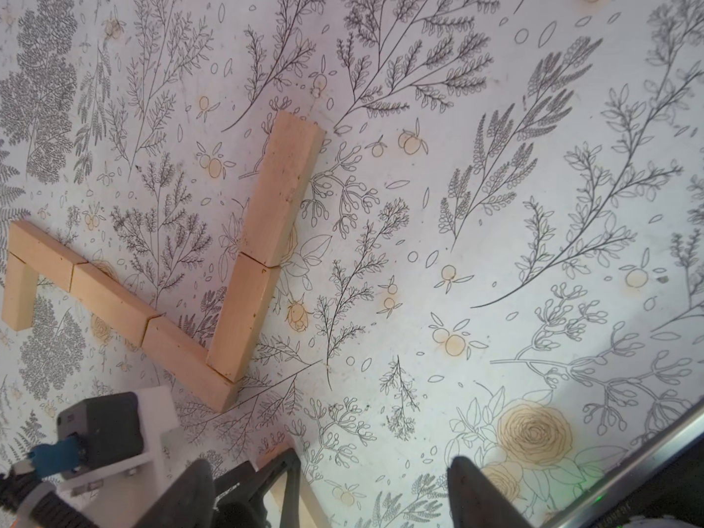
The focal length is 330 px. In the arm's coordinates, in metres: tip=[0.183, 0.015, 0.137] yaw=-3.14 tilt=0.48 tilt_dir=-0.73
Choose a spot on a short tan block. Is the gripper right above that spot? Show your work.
Short tan block: at (98, 291)
Spot straight below the gripper: (404, 344)
Offset right in the picture: about -0.261 m
Offset up in the picture: about 0.018 m
Picture right, in the arm's axes = (cos(yaw), sin(yaw)) = (cos(-3.14), sin(-3.14)) = (-1.000, -0.002)
Picture up, in the arm's axes = (-sin(yaw), cos(yaw)) = (0.002, -1.000)
Move = offset right * picture right + offset up * picture up = -0.261 * (-1.000, -0.002) + 0.018 * (0.002, -1.000) = (0.261, -0.017) m
New position = tip + move = (0.183, 0.015) + (0.261, -0.017) = (0.444, -0.002) m
Distance to move = sqrt(0.261^2 + (-0.017)^2) = 0.262 m
Lined up (within 0.02 m)? 0.262 >= 0.02, so no
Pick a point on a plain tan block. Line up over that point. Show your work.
Plain tan block: at (296, 139)
Spot straight below the gripper: (404, 344)
Offset right in the picture: about -0.068 m
Offset up in the picture: about 0.120 m
Picture right, in the arm's axes = (cos(yaw), sin(yaw)) = (cos(-3.14), sin(-3.14)) = (-1.000, -0.002)
Picture up, in the arm's axes = (-sin(yaw), cos(yaw)) = (0.002, -1.000)
Move = offset right * picture right + offset up * picture up = -0.068 * (-1.000, -0.002) + 0.120 * (0.002, -1.000) = (0.068, -0.120) m
New position = tip + move = (0.183, 0.015) + (0.068, -0.120) = (0.251, -0.105) m
Distance to move = sqrt(0.068^2 + (-0.120)^2) = 0.138 m
Lined up to begin with (within 0.02 m)? 0.138 >= 0.02, so no
